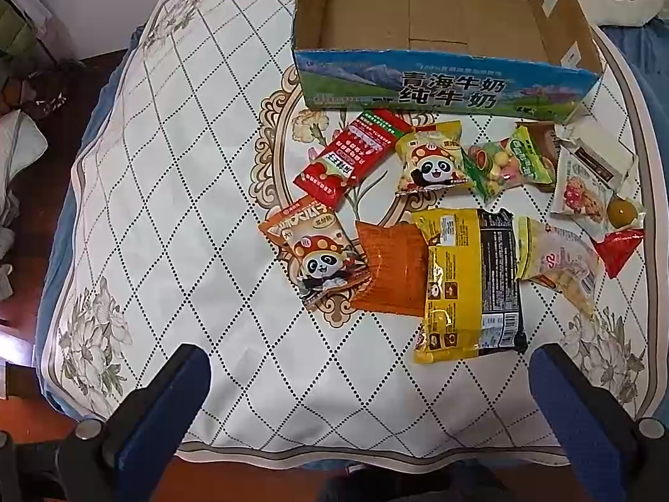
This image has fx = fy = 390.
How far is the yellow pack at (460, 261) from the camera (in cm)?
40.3
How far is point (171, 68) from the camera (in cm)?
44.6
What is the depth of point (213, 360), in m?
0.362
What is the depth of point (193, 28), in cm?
47.4
